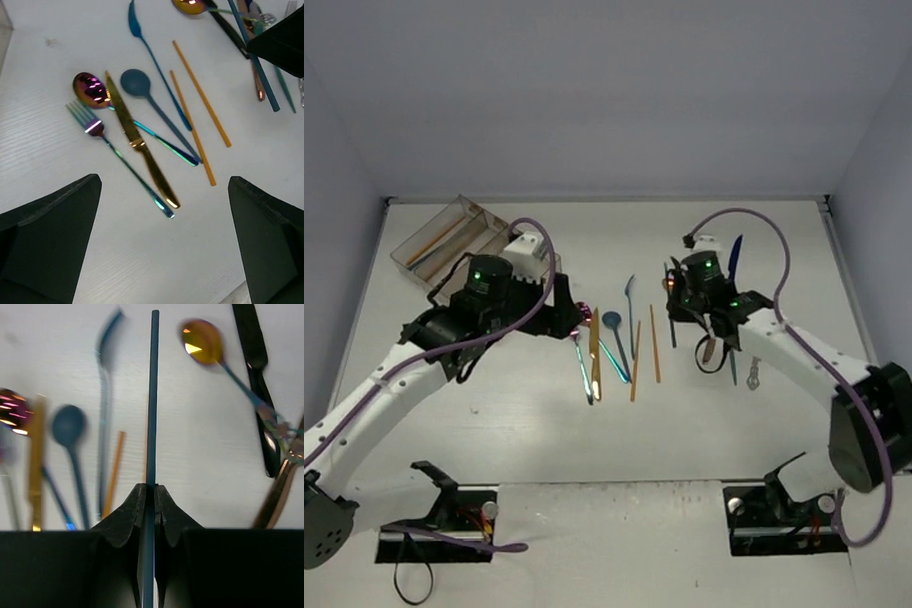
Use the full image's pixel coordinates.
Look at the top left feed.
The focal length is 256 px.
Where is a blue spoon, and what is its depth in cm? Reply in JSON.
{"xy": [138, 83], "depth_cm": 35.8}
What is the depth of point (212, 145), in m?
0.397
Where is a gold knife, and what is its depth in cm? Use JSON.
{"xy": [140, 147], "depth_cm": 35.5}
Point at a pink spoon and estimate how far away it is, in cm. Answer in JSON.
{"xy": [88, 88], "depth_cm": 32.1}
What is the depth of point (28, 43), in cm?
32.5
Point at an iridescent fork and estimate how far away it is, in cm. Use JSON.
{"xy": [98, 131], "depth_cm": 32.8}
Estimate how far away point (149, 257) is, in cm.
34.5
